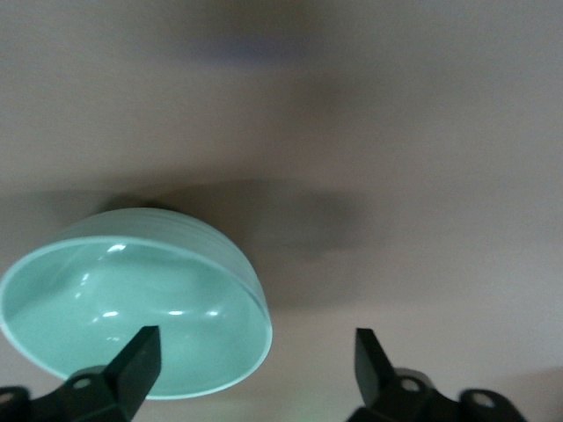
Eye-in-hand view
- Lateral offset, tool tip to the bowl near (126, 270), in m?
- Left: 0.090 meters
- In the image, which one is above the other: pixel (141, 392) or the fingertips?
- The fingertips
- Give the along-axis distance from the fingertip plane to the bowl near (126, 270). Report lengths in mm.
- Around 56 millimeters
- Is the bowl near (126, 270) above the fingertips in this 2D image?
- Yes
